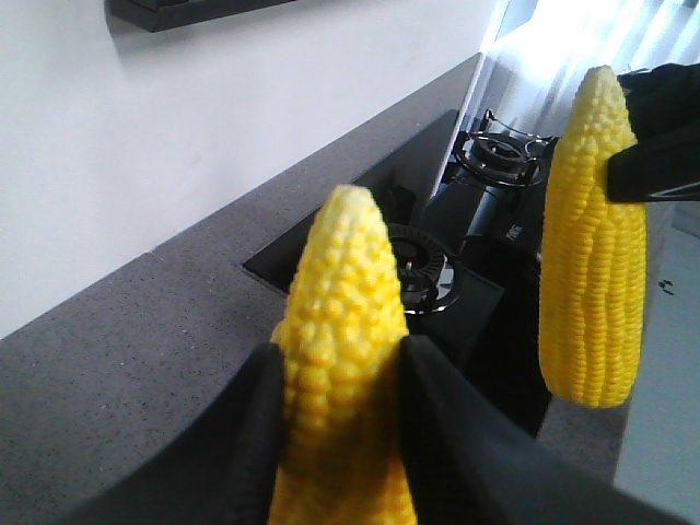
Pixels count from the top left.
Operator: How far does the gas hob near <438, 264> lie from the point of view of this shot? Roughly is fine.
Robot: Roughly 69 centimetres
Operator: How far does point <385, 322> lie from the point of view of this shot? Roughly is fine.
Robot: Roughly 11 centimetres
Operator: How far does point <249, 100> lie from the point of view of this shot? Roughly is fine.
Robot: Roughly 70 centimetres
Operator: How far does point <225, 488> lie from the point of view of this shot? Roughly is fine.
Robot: Roughly 7 centimetres
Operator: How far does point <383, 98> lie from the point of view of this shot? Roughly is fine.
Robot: Roughly 106 centimetres
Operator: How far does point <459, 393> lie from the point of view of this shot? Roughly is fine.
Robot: Roughly 9 centimetres
